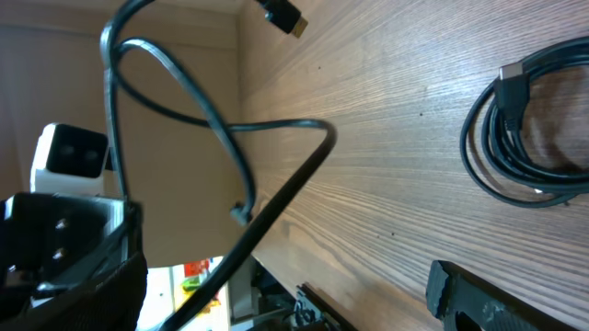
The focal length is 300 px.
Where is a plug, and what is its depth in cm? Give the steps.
Pixel: (512, 83)
Opposite edges: (510, 64), (513, 130)
Span in pixels = sqrt((513 - 510)^2 + (130 - 64)^2) = 66 px
True span: about 5.0 cm
Distance from the camera = focal length * true span / span in pixels = 300 * 5.0 / 66 = 22.7 cm
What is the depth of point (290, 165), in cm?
66.7
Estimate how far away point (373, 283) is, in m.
0.44
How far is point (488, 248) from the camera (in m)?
0.28
